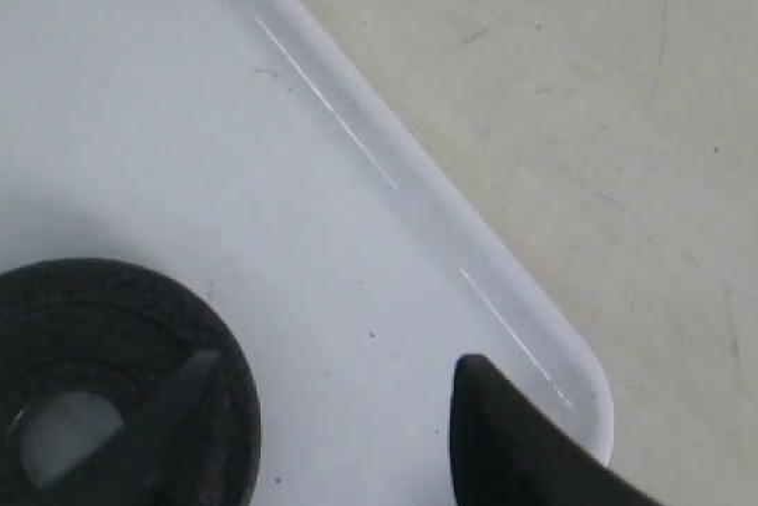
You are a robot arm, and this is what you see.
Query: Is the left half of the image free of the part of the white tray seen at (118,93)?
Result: no
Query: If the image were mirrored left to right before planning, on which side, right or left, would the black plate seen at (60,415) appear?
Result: right
